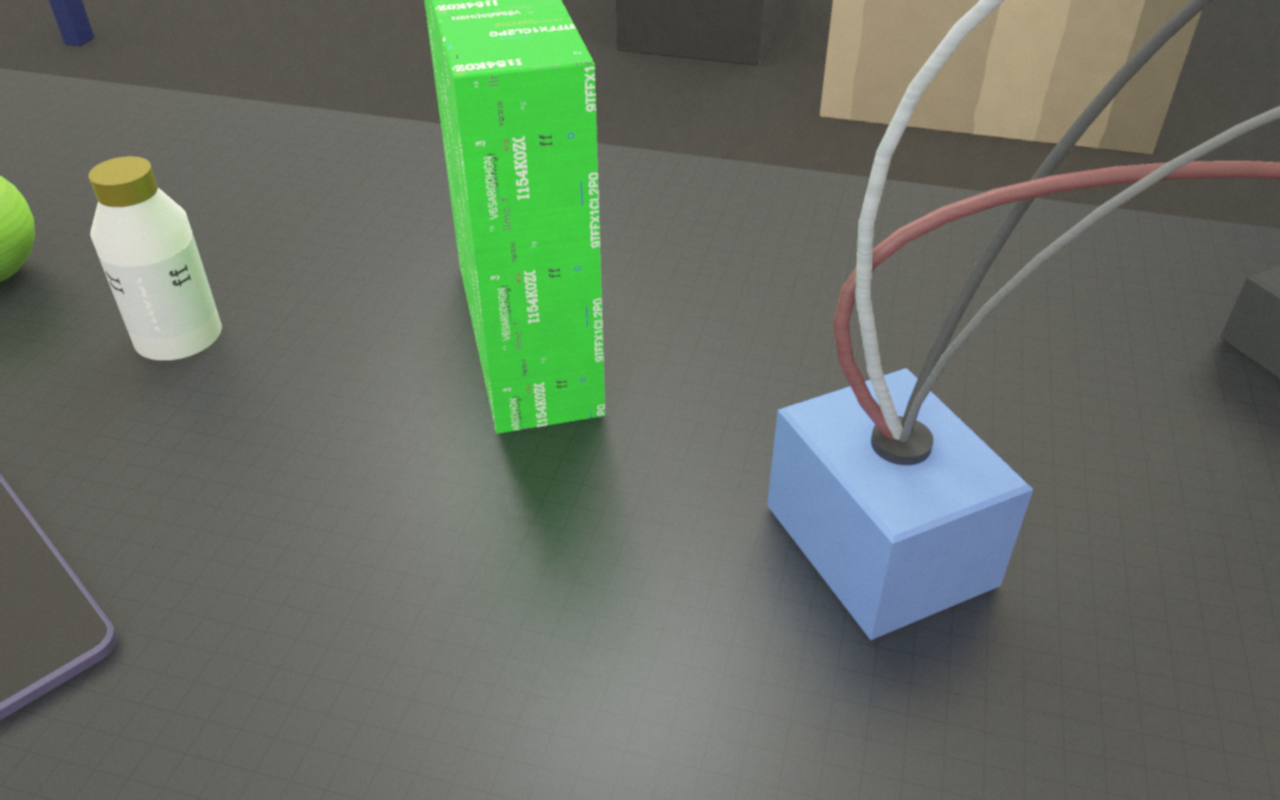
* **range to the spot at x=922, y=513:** 0.422m.
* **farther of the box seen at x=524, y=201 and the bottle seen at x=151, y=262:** The bottle.
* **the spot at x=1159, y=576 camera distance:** 0.481m.
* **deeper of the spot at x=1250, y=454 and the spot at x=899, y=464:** The spot at x=1250, y=454.
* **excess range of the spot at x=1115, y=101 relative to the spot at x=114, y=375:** 1.604m.
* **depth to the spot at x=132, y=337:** 0.599m.
